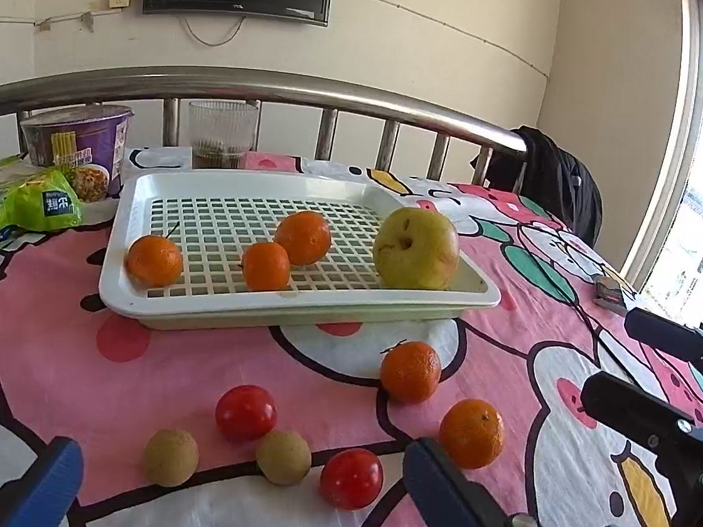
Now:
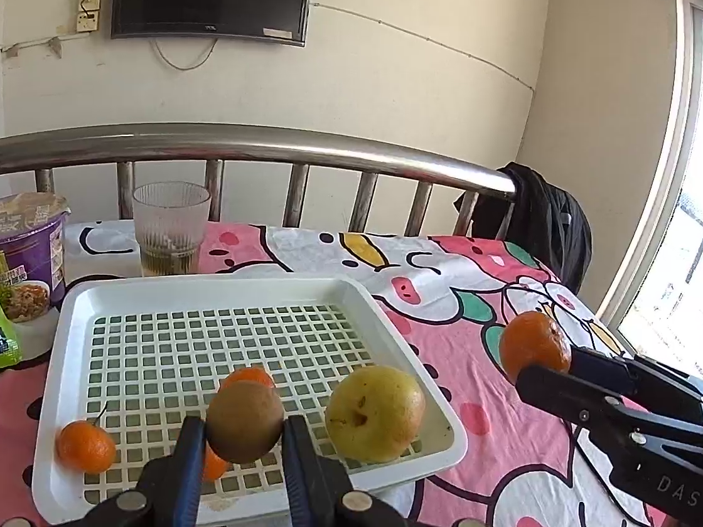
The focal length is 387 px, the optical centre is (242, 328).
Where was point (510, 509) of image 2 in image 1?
[548, 369]
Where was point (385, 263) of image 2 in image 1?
[409, 192]
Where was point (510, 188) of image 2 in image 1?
[522, 148]
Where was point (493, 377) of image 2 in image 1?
[514, 277]
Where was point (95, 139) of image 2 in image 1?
[145, 76]
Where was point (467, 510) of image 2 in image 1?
[508, 360]
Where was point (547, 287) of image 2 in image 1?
[559, 233]
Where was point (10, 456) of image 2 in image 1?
[69, 290]
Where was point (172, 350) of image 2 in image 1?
[228, 219]
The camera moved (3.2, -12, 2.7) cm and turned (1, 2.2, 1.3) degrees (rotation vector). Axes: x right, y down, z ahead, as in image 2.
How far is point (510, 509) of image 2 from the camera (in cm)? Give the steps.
In image 1: (548, 369)
Lens distortion: too large to triangulate
Depth: about 24.5 cm
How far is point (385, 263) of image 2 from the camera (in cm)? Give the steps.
In image 1: (409, 192)
Lens distortion: too large to triangulate
Depth: about 55.3 cm
